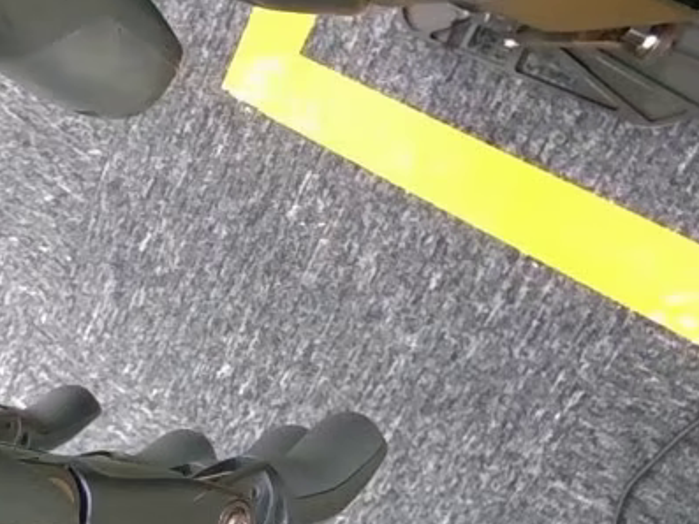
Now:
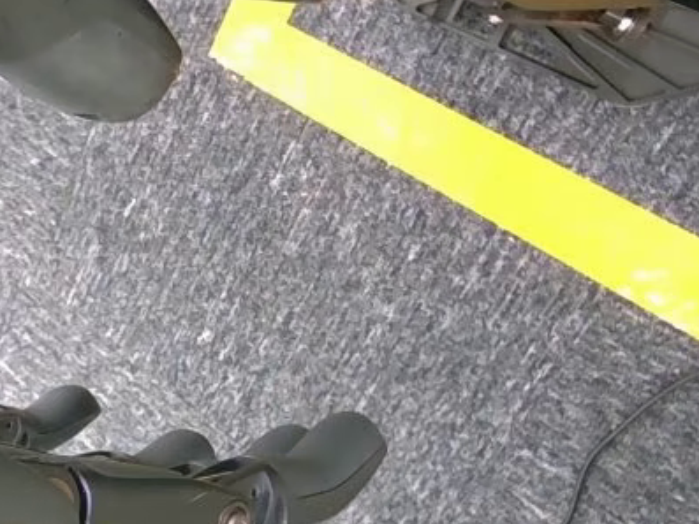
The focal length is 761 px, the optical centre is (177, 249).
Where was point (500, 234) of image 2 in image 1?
[524, 260]
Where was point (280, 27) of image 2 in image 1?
[293, 58]
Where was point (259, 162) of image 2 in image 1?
[275, 193]
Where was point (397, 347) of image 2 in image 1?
[421, 377]
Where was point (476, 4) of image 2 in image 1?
[490, 29]
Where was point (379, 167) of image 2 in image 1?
[397, 195]
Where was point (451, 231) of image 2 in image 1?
[473, 258]
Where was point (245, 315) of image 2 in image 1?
[265, 348]
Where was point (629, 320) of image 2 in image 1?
[661, 345]
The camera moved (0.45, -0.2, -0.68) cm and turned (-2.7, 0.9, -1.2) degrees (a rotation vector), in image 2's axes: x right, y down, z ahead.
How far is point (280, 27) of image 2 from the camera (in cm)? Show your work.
Same point in image 1: (293, 58)
Lens distortion: small
With the camera's turn undone = (293, 58) rotated by (2.7, -0.9, 1.2) degrees = (287, 22)
Shift in x = 287 − 280 = 7 px, too small to triangulate
Estimated depth ≈ 71.8 cm
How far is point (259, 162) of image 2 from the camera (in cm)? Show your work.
Same point in image 1: (275, 193)
Lens distortion: small
With the camera's turn undone = (275, 193) rotated by (2.7, -0.9, 1.2) degrees = (265, 159)
Shift in x = 265 − 259 = 6 px, too small to triangulate
Estimated depth ≈ 74.8 cm
